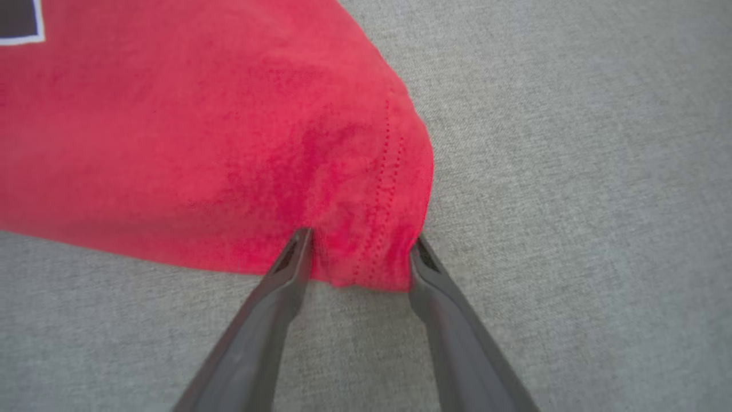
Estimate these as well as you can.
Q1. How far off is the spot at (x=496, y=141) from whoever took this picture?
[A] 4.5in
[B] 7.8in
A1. [A]

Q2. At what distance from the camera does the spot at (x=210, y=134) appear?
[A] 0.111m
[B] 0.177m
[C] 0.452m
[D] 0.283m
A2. [A]

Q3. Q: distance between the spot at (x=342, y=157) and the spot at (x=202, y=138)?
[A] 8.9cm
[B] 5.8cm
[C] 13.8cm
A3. [B]

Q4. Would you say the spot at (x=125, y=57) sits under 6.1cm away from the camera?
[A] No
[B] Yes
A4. [A]

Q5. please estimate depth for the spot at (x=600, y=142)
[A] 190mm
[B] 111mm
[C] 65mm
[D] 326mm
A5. [B]

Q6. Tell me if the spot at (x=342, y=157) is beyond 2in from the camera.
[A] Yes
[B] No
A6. [A]

